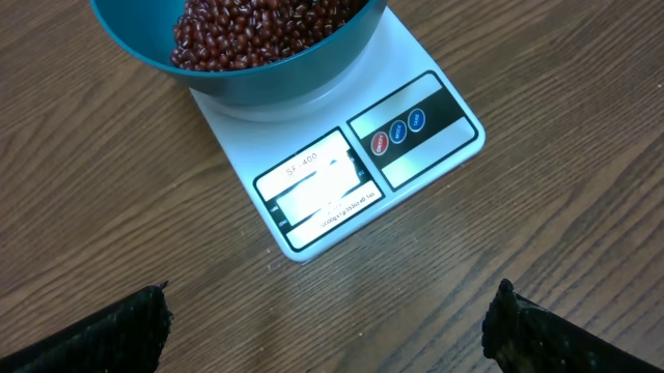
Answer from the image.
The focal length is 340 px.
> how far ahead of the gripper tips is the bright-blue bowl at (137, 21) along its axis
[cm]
14.1 cm or so.
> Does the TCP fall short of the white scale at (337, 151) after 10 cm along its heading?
Yes.
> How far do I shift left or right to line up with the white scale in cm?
Looks like 0.3 cm to the right.
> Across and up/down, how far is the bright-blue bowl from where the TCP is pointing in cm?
You'd go 11.1 cm to the left and 7.4 cm up.
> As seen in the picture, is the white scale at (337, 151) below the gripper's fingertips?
No.
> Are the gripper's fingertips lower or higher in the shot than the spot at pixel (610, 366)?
In the shot, the gripper's fingertips appear higher than the spot at pixel (610, 366).
